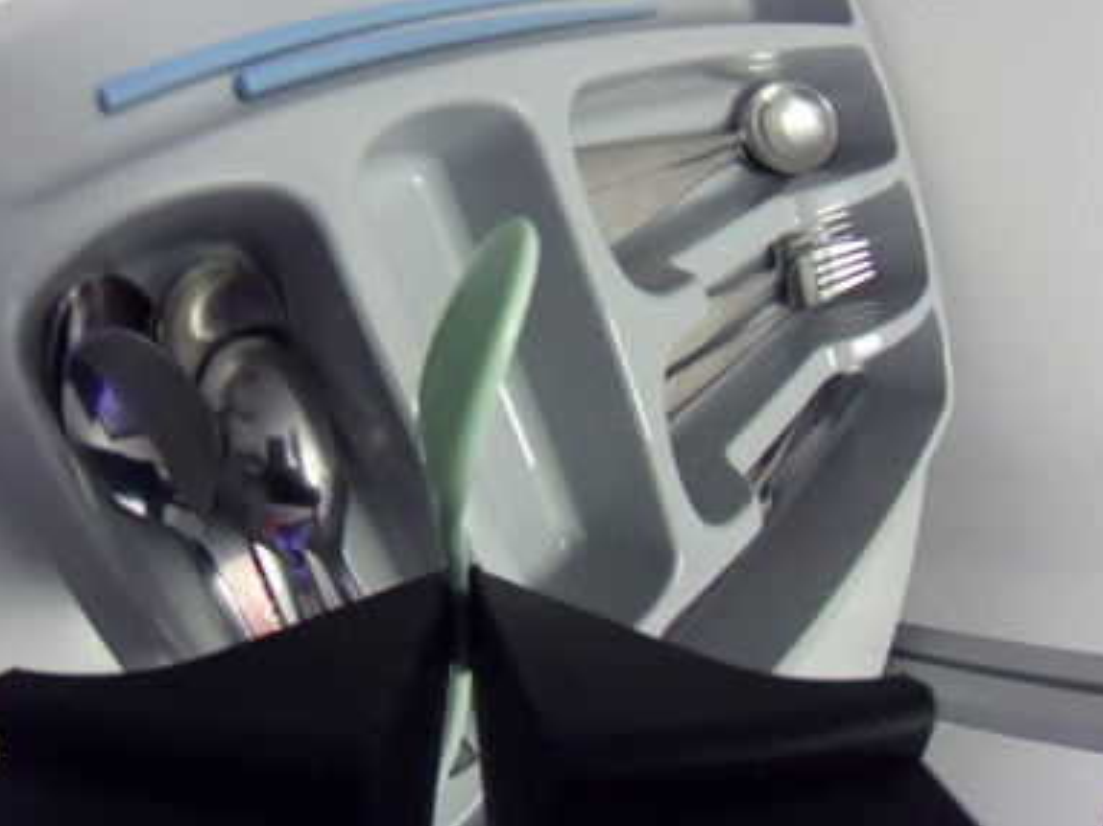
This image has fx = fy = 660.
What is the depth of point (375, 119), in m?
0.111
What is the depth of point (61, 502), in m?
0.091
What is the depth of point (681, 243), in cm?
19.9
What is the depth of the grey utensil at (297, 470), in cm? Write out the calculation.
Physical size ≈ 2.4 cm
Edge pixels: (232, 489), (340, 458)
Size in pixels = √((340 − 232)² + (489 − 458)²) = 112 px
Depth = focal length × physical size / size in pixels = 660 × 2.4 / 112 = 14.1 cm
